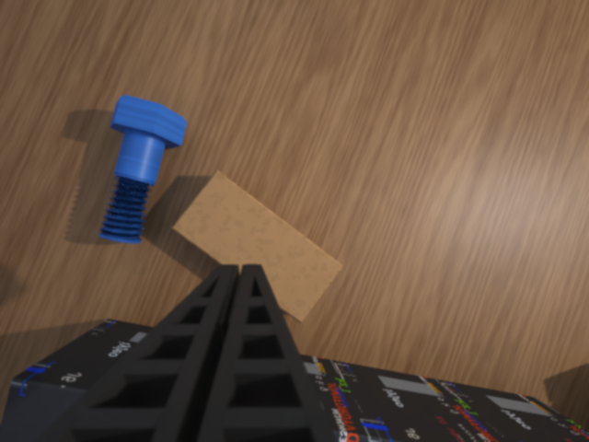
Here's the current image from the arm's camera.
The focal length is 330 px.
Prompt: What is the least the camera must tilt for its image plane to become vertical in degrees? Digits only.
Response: 84

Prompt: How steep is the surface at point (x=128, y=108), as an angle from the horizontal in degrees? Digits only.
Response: 0

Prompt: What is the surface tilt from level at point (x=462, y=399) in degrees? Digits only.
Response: 90

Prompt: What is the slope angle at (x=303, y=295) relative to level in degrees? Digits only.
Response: 0

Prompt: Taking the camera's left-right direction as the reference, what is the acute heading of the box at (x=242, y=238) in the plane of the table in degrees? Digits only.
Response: 37

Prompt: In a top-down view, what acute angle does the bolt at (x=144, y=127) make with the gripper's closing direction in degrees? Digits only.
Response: 77

